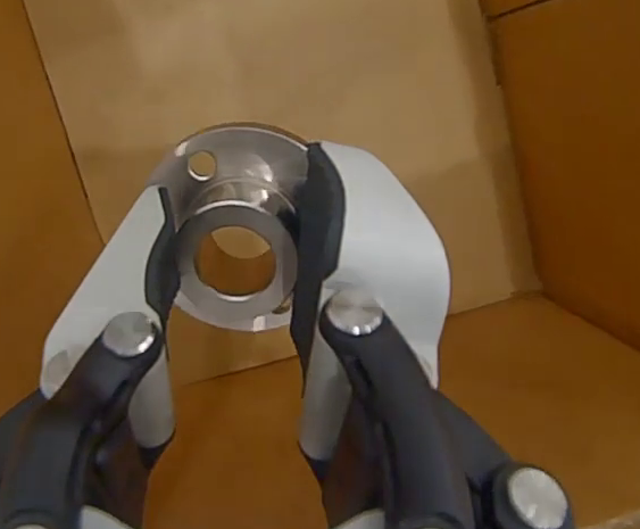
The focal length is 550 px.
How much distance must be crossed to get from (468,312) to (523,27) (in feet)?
0.478

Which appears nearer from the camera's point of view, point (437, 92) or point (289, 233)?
point (289, 233)

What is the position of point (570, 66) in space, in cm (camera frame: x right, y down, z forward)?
(10.2, -8.0, 22.5)

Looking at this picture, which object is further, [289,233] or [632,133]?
[632,133]

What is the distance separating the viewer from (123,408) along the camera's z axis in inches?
3.25

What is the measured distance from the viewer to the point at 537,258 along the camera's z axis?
0.985 feet

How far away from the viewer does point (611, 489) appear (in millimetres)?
177

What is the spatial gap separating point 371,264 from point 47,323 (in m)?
0.137

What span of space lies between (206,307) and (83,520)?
76mm

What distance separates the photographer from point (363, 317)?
0.091 m

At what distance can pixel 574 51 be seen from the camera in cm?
21.8

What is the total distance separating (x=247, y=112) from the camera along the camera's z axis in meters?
0.263

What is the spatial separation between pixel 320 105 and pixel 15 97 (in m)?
0.140

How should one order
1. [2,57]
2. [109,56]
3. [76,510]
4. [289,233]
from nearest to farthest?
[76,510] → [289,233] → [2,57] → [109,56]

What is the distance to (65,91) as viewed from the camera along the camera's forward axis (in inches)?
9.70

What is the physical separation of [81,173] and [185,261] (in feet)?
0.533

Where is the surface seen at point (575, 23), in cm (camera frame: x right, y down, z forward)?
(9.9, -9.3, 21.1)

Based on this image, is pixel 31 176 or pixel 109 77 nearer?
pixel 31 176

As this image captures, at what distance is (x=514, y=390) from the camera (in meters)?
0.231

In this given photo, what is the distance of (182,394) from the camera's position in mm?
285

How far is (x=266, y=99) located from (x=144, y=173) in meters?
0.072

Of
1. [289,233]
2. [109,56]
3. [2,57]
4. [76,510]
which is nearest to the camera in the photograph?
[76,510]

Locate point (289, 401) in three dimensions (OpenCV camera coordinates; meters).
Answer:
(-0.017, 0.064, 0.261)
